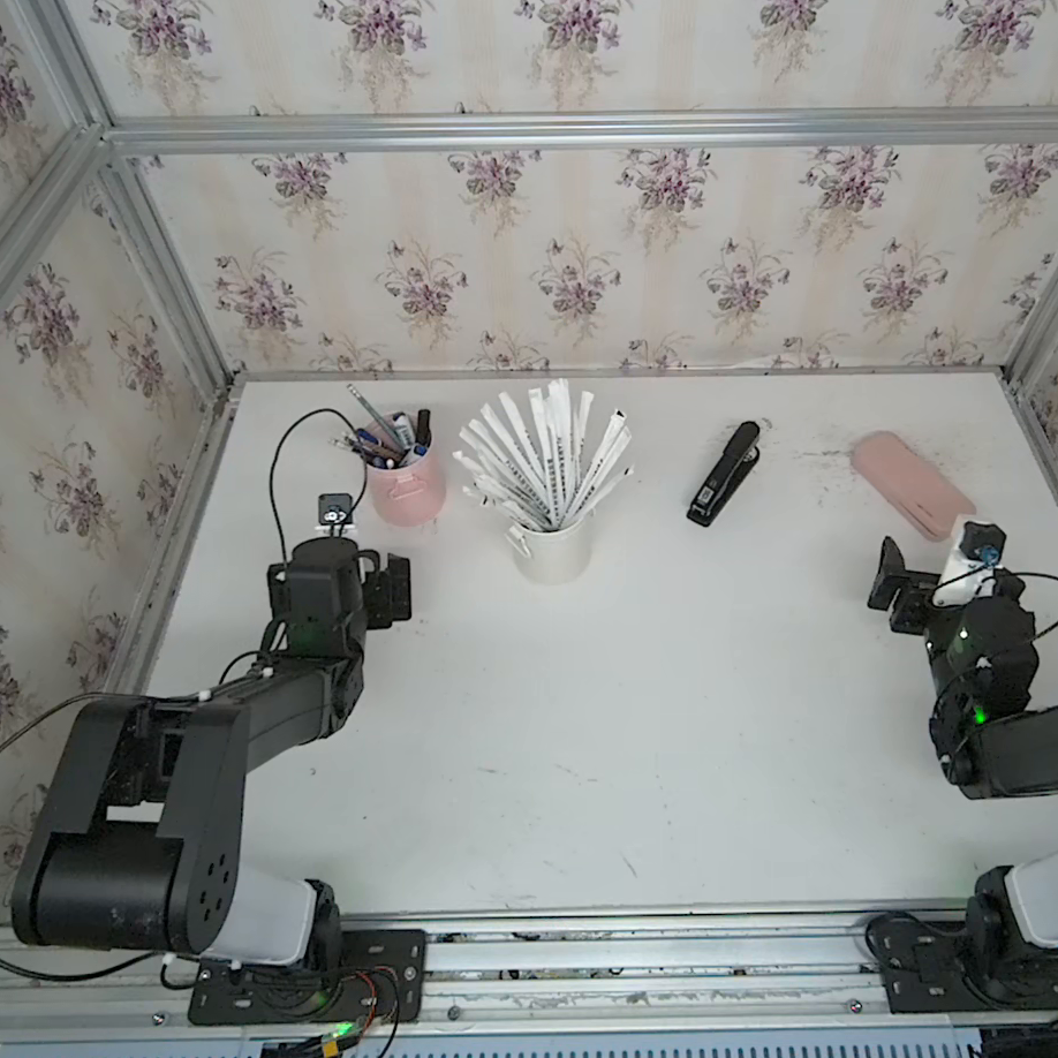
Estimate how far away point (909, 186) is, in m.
1.061
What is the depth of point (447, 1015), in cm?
73.0
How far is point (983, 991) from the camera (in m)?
0.721
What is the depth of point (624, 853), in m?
0.819
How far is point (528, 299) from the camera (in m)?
1.182
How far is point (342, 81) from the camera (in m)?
0.942
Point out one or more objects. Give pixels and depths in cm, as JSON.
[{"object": "black stapler", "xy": [704, 508], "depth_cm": 105.6}]
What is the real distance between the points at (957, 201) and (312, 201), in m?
0.818
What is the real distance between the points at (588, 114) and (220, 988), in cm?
95.4
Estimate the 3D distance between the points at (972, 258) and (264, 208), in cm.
92.8
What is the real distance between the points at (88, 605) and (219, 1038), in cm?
48.3
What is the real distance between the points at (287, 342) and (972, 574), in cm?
95.9
